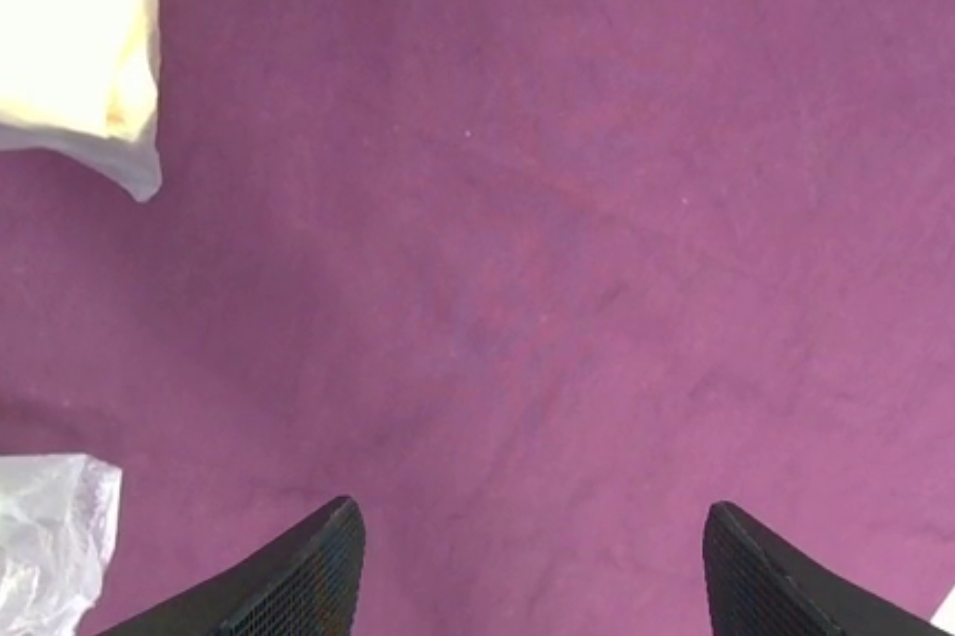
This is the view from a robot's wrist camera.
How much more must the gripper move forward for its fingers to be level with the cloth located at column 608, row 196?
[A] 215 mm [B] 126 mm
[B] 126 mm
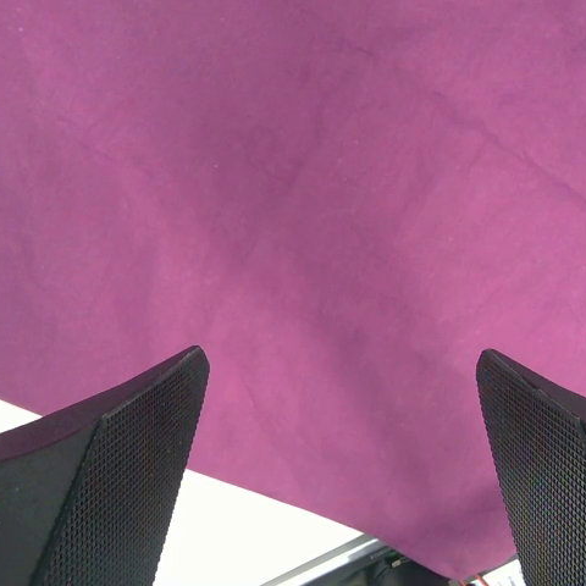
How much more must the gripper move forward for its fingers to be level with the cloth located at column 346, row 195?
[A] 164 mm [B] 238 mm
[A] 164 mm
